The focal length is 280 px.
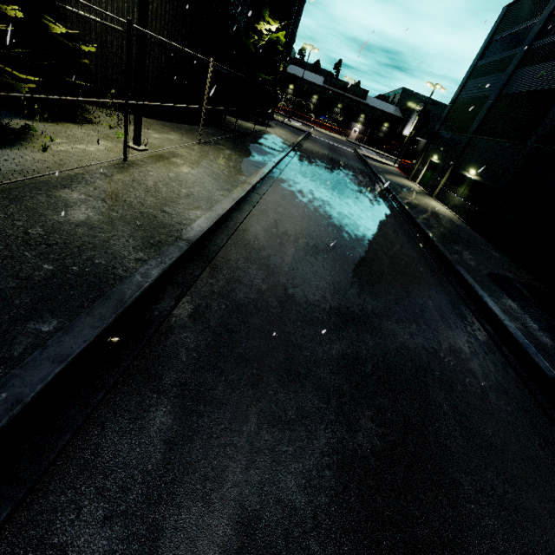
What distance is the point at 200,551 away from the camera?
213 centimetres

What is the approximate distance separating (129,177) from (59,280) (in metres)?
4.23

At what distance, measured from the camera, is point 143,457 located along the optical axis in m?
2.50

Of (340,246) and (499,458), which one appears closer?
(499,458)

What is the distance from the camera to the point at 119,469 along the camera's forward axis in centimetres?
237

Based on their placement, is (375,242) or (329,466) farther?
(375,242)

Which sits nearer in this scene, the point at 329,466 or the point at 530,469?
the point at 329,466

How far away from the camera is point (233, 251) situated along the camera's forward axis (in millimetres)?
5992

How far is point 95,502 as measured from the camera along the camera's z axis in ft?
7.10

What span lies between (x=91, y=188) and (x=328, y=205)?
8239mm

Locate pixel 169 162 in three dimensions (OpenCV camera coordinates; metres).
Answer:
(-3.57, -3.80, 9.17)

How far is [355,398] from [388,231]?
8.82 metres

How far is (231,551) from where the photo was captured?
219 centimetres

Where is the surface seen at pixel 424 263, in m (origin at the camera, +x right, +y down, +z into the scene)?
(5.02, -0.49, 9.48)

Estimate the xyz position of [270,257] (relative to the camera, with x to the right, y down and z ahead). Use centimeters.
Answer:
(-15, -46, 631)

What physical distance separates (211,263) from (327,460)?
372 centimetres

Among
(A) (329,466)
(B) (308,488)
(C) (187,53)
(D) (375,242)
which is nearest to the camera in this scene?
(B) (308,488)

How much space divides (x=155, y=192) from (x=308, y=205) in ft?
18.0

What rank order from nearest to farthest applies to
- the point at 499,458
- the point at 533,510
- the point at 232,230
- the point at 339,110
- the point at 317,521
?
the point at 317,521, the point at 533,510, the point at 499,458, the point at 232,230, the point at 339,110

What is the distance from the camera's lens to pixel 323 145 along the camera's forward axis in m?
32.4

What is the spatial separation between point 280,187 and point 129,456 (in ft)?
34.2

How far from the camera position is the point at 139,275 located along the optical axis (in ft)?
13.1

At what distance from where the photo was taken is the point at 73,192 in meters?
5.73
